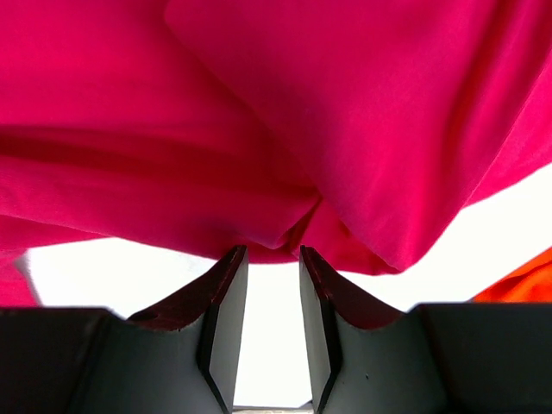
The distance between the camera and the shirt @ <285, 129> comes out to 11 centimetres.
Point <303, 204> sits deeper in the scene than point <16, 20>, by 6 centimetres.
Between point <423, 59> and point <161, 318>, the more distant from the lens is point <423, 59>.
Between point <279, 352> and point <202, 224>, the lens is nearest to point <202, 224>.
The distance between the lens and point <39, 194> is 12 centimetres.
